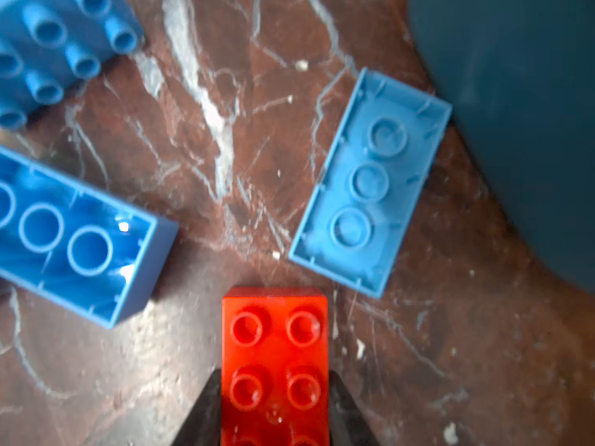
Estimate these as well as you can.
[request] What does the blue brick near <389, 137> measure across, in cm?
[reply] 3.2 centimeters
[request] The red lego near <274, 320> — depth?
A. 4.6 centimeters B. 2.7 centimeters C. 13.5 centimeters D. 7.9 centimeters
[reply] D
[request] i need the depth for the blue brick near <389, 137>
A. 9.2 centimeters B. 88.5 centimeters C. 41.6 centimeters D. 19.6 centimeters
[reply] A
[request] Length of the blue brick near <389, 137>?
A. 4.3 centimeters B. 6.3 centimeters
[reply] B
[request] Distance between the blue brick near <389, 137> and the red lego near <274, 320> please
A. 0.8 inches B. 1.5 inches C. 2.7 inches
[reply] C
